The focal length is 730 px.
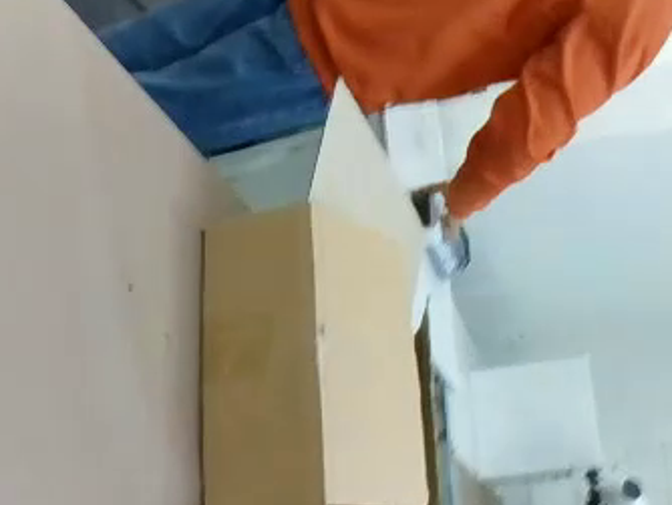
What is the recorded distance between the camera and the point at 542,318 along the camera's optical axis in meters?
3.009

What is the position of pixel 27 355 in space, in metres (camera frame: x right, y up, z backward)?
(-0.173, -0.055, -0.381)

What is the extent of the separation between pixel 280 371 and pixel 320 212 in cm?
14.0

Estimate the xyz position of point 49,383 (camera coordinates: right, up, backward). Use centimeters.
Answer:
(-16.5, -7.3, -39.3)

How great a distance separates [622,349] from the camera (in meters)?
3.106

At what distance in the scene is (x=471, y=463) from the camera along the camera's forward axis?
2.185 m

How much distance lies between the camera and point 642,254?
2595 millimetres

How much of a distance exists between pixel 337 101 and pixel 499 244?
2.036 metres

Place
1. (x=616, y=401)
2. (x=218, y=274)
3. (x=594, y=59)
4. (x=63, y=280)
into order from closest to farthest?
1. (x=63, y=280)
2. (x=218, y=274)
3. (x=594, y=59)
4. (x=616, y=401)

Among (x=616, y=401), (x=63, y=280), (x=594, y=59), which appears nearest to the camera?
(x=63, y=280)

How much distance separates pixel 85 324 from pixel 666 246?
2511 millimetres

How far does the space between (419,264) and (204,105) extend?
65.9cm

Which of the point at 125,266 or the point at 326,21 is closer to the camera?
the point at 125,266

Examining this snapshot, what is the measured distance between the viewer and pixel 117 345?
469mm

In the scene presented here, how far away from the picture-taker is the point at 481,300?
9.571 ft

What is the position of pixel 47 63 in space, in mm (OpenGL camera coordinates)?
(-189, 129, -449)

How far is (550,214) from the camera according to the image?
241.5 centimetres

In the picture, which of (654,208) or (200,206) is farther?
(654,208)

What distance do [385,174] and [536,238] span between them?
1.879m

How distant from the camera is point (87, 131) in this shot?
1.581ft

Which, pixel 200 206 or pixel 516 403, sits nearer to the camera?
pixel 200 206

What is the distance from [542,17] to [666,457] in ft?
7.854

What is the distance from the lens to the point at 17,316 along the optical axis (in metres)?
0.381
